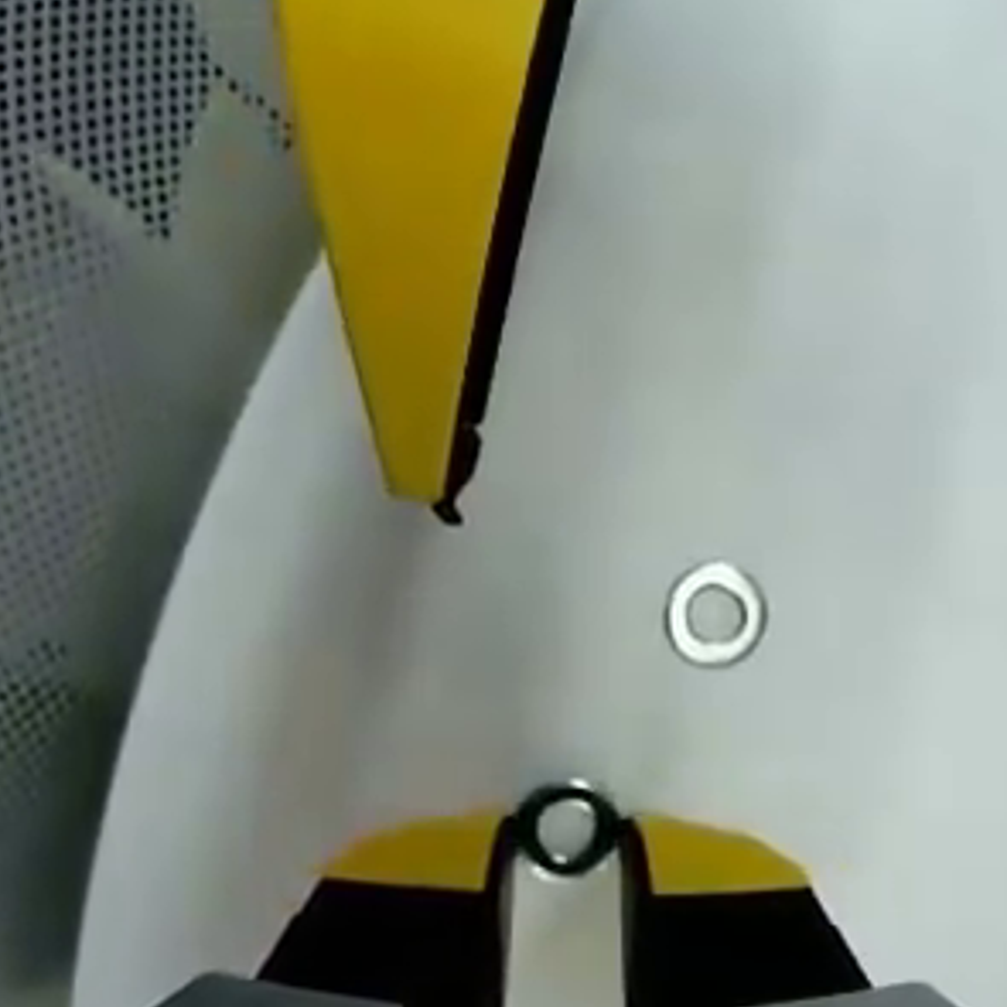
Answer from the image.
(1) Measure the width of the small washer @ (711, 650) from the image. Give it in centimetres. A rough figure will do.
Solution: 2
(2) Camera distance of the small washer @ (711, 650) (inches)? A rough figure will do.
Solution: 5
